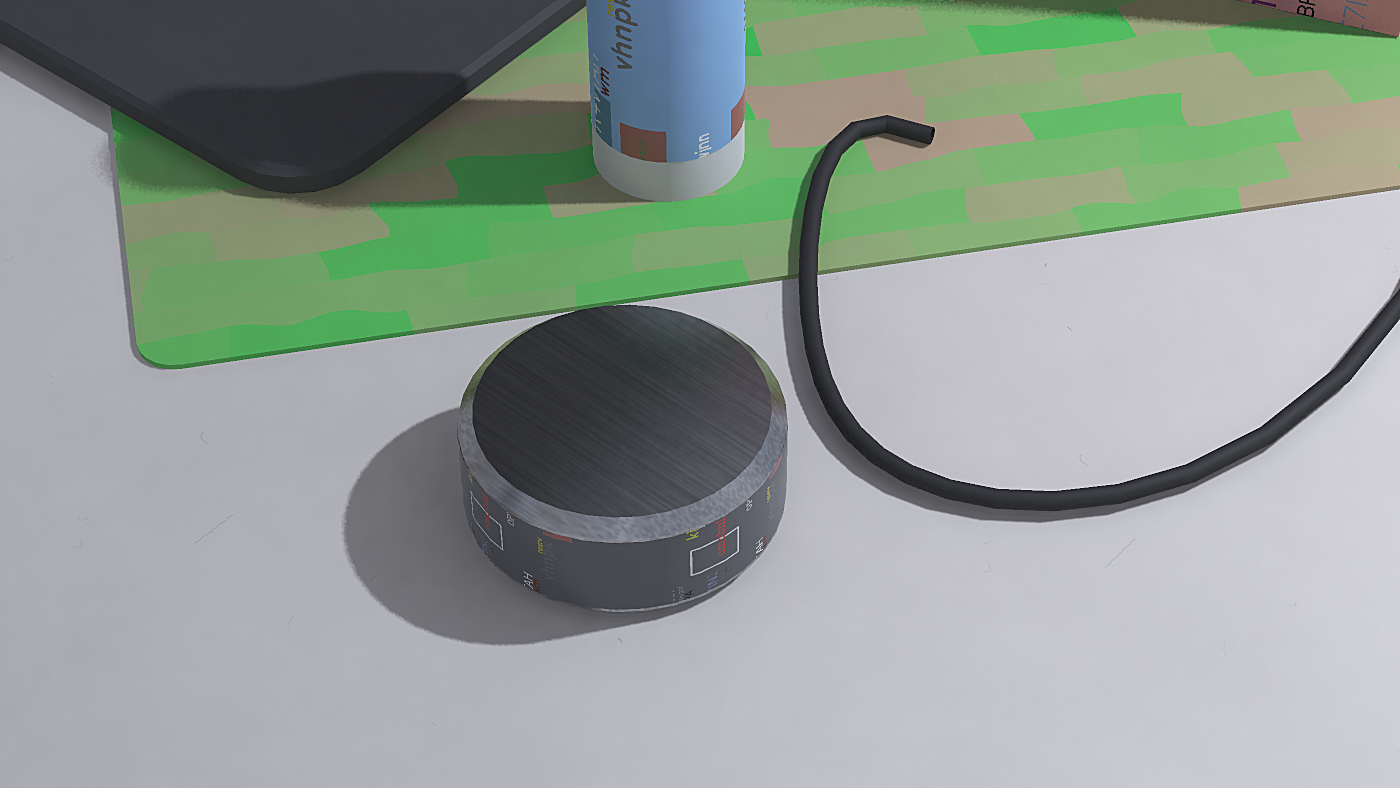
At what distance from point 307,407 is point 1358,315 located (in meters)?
0.29

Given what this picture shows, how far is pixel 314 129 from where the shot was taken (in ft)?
2.94

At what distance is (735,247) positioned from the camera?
0.87 metres

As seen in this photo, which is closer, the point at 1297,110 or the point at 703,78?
the point at 703,78

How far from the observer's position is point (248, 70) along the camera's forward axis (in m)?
0.92

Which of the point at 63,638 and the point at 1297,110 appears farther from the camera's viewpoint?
the point at 1297,110

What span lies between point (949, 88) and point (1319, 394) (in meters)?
0.17

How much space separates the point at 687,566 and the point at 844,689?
0.05 meters

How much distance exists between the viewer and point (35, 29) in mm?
930

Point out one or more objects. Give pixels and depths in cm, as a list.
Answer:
- can [623,457]: 76.7 cm

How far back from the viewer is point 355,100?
90.5 cm

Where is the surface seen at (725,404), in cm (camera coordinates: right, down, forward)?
(0.7, 0.3, 78.0)

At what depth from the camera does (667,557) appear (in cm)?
75.9

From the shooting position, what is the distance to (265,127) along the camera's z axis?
896 millimetres

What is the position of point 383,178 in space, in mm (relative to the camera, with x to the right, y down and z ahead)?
(-93, -63, 895)

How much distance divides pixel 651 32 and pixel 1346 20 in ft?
0.77

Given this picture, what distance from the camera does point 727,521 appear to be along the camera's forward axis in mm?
762
